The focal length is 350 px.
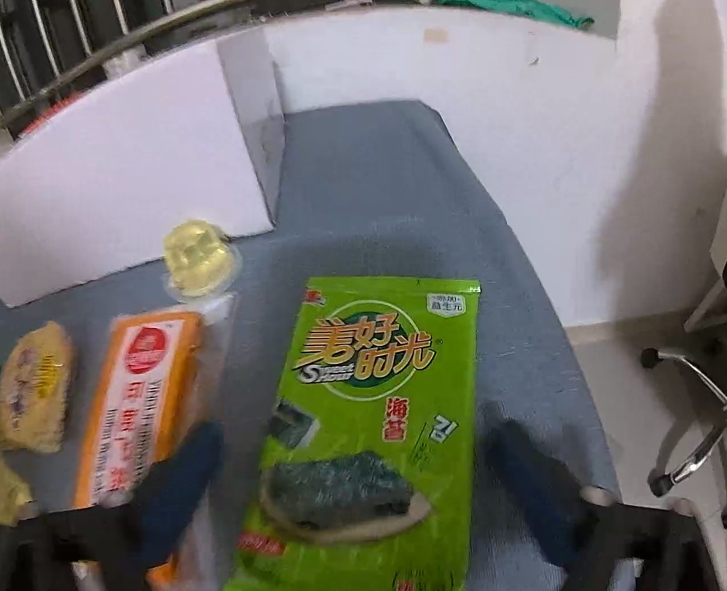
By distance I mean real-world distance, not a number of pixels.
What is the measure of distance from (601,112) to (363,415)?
0.54m

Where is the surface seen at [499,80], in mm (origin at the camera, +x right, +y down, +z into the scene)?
(171, -273, 356)

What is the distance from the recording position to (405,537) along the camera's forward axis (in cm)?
8.1

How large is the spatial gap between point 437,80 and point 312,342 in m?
0.38

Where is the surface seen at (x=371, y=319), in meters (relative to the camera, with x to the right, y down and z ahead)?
(0.003, 0.009, 0.135)

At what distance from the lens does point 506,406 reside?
0.404 feet

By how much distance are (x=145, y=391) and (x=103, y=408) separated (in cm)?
2.7

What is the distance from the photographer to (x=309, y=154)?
0.28m

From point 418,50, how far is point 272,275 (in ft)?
1.08

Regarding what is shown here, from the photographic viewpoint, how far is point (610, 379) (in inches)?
28.02

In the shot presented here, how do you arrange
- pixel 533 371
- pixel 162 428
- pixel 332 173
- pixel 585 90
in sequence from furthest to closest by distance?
pixel 585 90 → pixel 332 173 → pixel 533 371 → pixel 162 428

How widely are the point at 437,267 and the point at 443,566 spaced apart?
13.4 cm

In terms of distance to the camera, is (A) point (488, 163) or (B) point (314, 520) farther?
(A) point (488, 163)

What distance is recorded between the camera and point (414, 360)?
12.0 cm

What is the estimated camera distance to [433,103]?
0.38 m

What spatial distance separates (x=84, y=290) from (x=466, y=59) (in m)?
0.45

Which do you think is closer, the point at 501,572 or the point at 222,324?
the point at 501,572

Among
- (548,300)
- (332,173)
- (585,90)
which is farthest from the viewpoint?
(585,90)

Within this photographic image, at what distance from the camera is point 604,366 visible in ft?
2.42

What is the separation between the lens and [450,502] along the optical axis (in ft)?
0.28

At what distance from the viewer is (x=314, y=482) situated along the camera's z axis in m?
0.10

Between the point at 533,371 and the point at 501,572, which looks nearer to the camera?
the point at 501,572

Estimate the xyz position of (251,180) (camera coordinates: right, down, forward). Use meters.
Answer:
(-0.060, -0.064, 0.177)
